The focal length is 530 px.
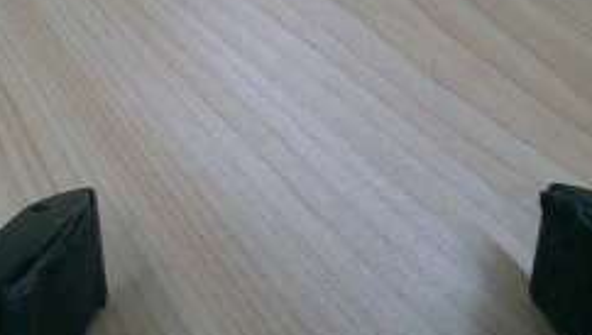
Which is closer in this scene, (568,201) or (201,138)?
(568,201)

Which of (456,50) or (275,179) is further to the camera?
(456,50)

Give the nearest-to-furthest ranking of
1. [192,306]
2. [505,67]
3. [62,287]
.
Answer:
[62,287] → [192,306] → [505,67]

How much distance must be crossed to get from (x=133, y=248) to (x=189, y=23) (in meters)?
0.061

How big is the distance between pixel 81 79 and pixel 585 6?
5.08 inches

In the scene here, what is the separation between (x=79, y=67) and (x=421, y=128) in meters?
0.081

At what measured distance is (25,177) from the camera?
110 millimetres

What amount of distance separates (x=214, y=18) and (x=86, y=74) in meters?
0.034

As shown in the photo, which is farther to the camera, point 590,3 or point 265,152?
point 590,3

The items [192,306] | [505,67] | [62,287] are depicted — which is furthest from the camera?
[505,67]

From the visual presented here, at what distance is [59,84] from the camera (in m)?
0.122

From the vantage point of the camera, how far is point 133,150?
114mm

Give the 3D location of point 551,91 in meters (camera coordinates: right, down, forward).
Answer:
(0.060, -0.018, 0.128)

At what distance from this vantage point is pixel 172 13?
0.135 meters

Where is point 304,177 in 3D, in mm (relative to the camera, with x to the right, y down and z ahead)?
(2, 2, 113)

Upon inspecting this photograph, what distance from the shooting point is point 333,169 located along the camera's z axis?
11.4cm

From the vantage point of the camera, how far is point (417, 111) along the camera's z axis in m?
0.123

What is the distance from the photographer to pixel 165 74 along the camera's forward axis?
0.410 ft

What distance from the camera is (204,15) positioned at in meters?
0.135

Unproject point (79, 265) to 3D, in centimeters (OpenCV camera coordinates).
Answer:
(-3.2, 1.4, 7.6)

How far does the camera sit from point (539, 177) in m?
0.116

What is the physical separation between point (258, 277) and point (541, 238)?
1.96 inches

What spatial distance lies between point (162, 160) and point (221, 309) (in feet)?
0.115
